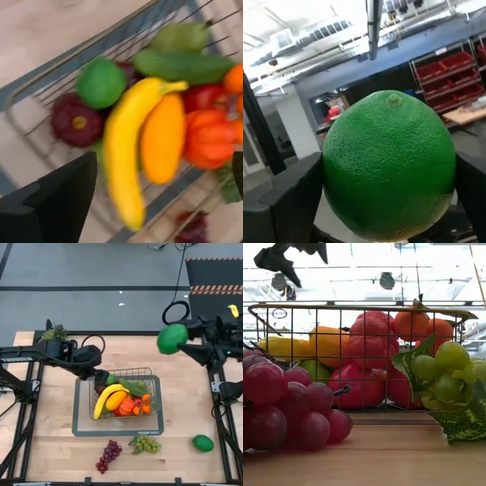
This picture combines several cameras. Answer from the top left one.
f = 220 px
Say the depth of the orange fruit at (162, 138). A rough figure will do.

0.24 metres

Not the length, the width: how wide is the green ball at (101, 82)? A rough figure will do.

0.05 metres

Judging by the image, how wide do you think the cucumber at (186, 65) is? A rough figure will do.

0.04 metres

